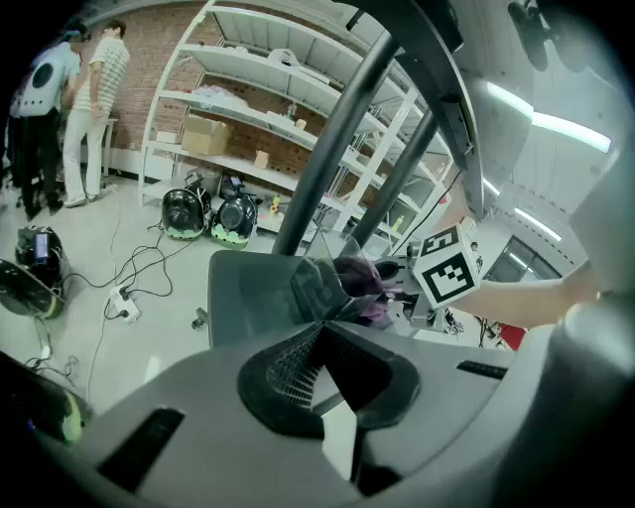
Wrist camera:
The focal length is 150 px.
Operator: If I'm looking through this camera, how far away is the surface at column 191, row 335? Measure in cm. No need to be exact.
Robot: 50 cm.
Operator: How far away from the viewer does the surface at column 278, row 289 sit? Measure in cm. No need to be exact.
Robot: 21 cm.
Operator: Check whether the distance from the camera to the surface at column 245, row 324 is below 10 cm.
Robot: Nope.
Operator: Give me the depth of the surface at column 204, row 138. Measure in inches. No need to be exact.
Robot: 29 in.
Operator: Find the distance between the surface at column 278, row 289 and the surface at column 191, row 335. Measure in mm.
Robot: 689 mm.
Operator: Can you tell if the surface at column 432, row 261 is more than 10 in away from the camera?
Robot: Nope.
